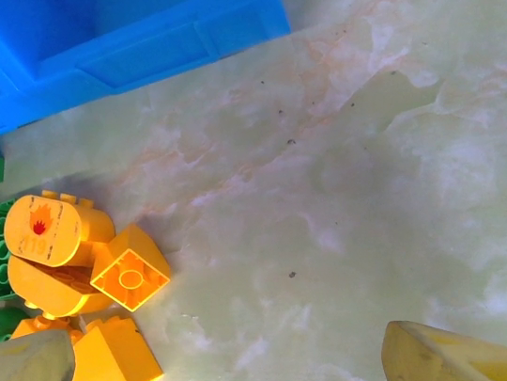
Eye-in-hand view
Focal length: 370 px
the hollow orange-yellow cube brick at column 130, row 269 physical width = 3.9 cm
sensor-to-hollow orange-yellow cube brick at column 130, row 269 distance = 20.2 cm
